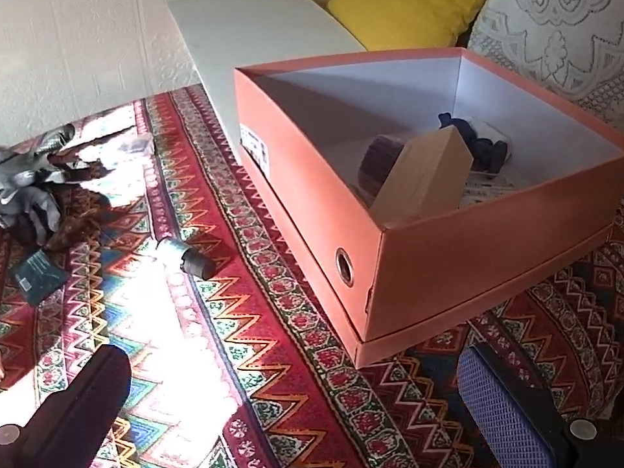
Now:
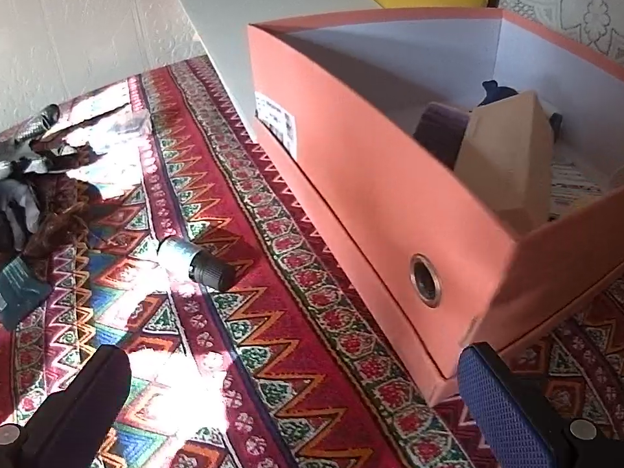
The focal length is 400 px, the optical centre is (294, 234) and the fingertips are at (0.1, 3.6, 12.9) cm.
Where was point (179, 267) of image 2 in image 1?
[173, 260]
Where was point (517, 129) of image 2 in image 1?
[432, 155]
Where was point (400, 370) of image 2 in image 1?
[336, 341]
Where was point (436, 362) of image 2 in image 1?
[356, 330]
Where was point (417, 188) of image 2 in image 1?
[335, 200]
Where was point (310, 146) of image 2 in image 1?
[277, 171]
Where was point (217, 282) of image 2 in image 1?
[201, 272]
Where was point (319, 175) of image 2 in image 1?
[283, 193]
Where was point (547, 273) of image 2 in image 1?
[430, 261]
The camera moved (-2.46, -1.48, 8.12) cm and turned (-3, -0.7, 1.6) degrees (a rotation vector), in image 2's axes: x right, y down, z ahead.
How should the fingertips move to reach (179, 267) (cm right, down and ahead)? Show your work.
Match in image 1: (173, 260)
Lens distortion: small
Without the rotation = (173, 260) rotated by (3, 0.7, -1.6) degrees = (179, 242)
Disparity in y = 242 − 267 = -25 px
Pixels from centre = 242 − 234 = 8 px
Depth = (focal length × move down − pixels from centre × move ahead) / disparity = (400 × (-1.48) − 8 × 8.12) / (-25) = (-592 − 64.96) / (-25) = -656.96 / (-25) = 26.3 cm
Right of the camera ≈ -7.8 cm
Down from the camera ≈ 2.2 cm
From the fingertips = (right, down, depth) − fingertips = (-7.8, 2.2, 26.3) − (0.1, 3.6, 12.9) = (-7.9, -1.4, 13.4) cm
Between the fingers? no
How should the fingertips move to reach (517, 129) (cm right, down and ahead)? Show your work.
Match in image 1: (432, 155)
Lens distortion: too large to triangulate
Estimated depth ≈ 20.8 cm
Right of the camera ≈ 13.4 cm
Down from the camera ≈ -6.3 cm
From the fingertips = (right, down, depth) − fingertips = (13.4, -6.3, 20.8) − (0.1, 3.6, 12.9) = (13.3, -9.9, 7.9) cm
Between the fingers? no
